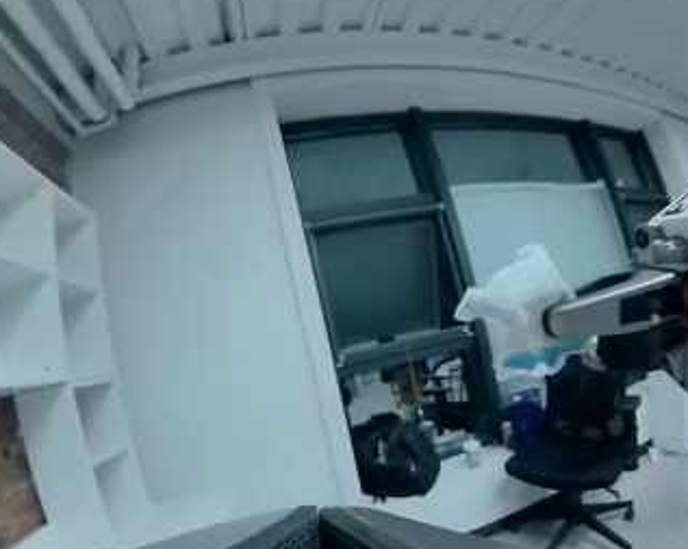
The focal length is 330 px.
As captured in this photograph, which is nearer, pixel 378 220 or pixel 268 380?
pixel 268 380

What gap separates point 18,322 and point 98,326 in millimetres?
321

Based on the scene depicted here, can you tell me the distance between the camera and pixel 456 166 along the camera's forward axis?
7.641ft

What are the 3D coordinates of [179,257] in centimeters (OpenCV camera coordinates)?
(-76.8, -10.3, 144.5)

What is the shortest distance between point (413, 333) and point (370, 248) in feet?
1.951

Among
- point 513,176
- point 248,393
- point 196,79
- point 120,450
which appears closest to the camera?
point 120,450

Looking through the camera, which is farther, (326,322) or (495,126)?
(495,126)

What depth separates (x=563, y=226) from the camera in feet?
7.709

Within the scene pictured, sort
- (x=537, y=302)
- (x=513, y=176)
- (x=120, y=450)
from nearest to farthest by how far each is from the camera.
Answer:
(x=537, y=302) < (x=120, y=450) < (x=513, y=176)

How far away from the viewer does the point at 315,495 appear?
1.285 meters

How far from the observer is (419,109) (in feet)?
7.447

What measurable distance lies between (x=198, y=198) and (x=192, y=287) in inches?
17.90

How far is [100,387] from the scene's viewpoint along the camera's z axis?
0.957 m

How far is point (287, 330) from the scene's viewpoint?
146.7 cm

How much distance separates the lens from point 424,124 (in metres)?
2.240

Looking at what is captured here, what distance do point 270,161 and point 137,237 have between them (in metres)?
0.761

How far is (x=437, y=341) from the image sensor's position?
187.4 cm

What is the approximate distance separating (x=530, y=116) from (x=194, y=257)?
9.167 feet

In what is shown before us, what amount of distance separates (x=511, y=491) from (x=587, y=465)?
512 millimetres

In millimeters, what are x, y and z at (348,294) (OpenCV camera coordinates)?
(28, 116, 1990)

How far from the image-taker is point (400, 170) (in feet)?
7.506

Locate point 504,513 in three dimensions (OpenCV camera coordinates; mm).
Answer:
(916, 1243, 1401)
